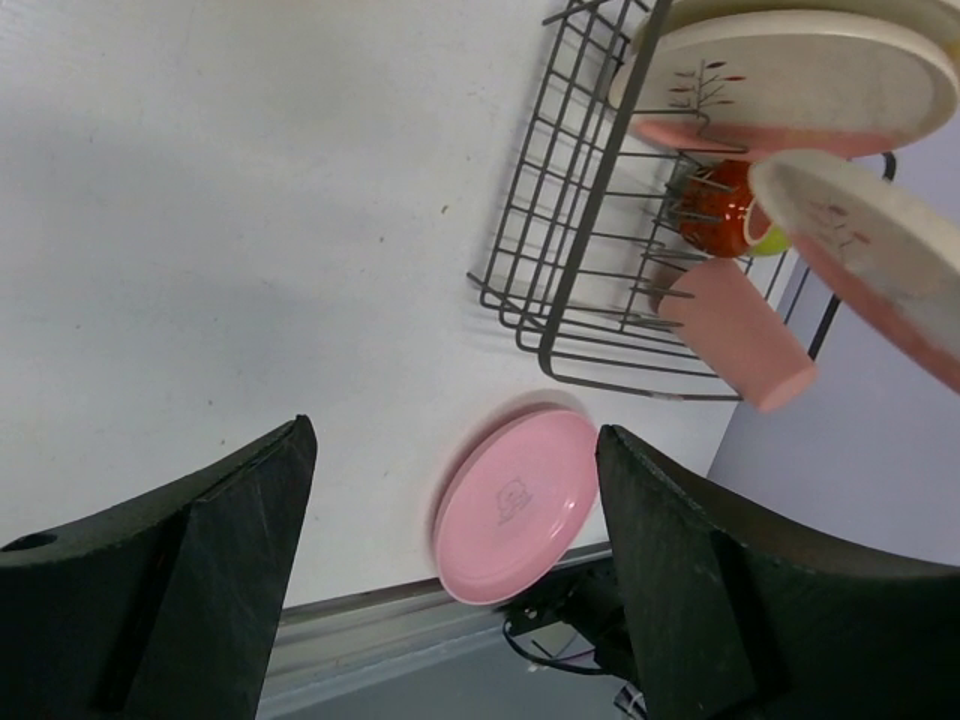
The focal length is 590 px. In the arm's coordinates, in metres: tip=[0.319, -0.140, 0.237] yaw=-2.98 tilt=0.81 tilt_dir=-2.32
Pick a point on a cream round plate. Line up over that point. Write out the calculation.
Cream round plate: at (851, 86)
Where the gripper would land: (198, 257)
Offset right in the picture ≈ 0.332 m
Offset up in the picture ≈ 0.089 m
Picture right, in the arm's axes = (cos(yaw), sin(yaw)) = (cos(-2.98), sin(-2.98)) = (-0.987, -0.161)
Picture up, in the arm's axes = (-sin(yaw), cos(yaw)) = (0.161, -0.987)
Move = offset right × picture right + offset up × picture up = 0.332 × (-0.987, -0.161) + 0.089 × (0.161, -0.987) = (-0.313, -0.141) m
New position = tip + move = (0.319, -0.140) + (-0.313, -0.141) = (0.006, -0.281) m
Distance to move = √((-0.313)² + (-0.141)²) = 0.343 m
Lined up before moving (within 0.02 m)? 0.343 ≥ 0.02, so no
